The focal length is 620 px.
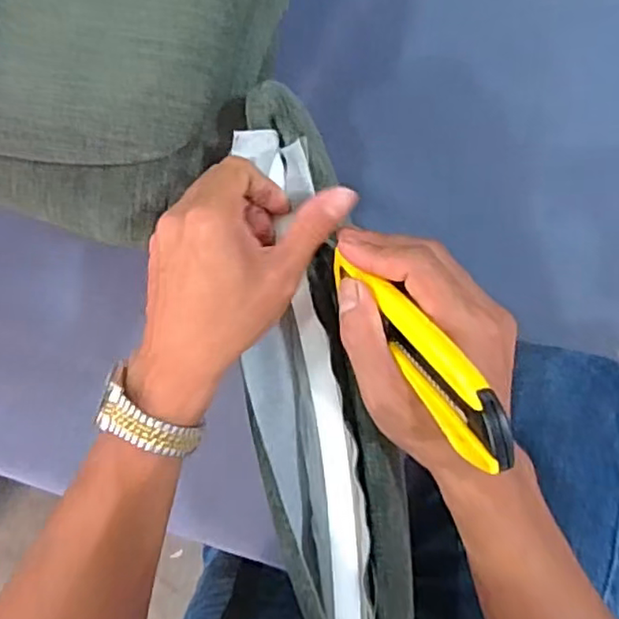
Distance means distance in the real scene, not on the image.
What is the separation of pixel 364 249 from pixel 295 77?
295 mm

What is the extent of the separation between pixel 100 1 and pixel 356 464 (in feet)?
1.072

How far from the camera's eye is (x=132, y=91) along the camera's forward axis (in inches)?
14.54

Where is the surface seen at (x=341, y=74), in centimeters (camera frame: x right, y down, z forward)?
(2.7, -21.8, 55.7)

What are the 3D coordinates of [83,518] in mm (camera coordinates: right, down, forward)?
(-116, 105, 317)

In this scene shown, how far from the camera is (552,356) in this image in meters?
0.521

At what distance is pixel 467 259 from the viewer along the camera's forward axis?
587mm

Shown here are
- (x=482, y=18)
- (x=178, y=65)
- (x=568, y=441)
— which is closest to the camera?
(x=178, y=65)

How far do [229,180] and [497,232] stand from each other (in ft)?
1.085

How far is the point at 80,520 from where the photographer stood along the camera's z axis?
0.317 metres

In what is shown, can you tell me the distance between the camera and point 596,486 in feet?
1.573

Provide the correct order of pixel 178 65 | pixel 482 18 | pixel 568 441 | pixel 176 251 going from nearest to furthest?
1. pixel 176 251
2. pixel 178 65
3. pixel 568 441
4. pixel 482 18

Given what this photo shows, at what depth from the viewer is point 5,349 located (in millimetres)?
571

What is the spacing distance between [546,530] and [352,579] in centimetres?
11.2

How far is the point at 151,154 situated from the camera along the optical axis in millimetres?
392

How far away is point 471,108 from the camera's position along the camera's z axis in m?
0.565

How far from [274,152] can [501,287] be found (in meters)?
0.295

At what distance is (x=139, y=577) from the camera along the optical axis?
1.111 ft

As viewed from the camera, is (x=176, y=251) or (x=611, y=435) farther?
(x=611, y=435)

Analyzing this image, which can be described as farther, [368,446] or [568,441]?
[568,441]

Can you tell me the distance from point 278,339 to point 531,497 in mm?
159

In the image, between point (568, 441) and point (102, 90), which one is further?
point (568, 441)

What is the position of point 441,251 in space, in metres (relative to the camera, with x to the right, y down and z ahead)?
(0.065, -0.031, 0.322)
